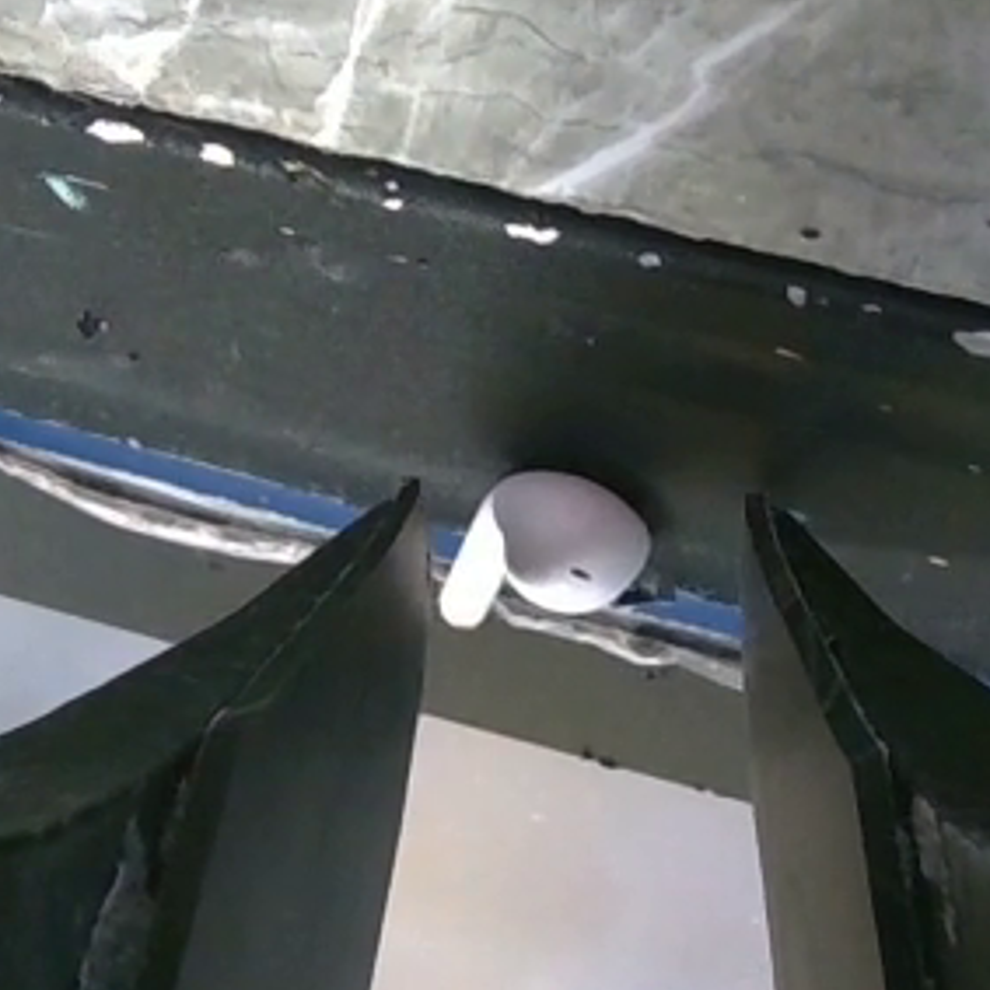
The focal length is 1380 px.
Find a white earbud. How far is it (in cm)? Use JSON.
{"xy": [561, 540], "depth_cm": 15.2}
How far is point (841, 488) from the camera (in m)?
0.144
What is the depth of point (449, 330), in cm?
14.1
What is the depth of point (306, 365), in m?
0.153
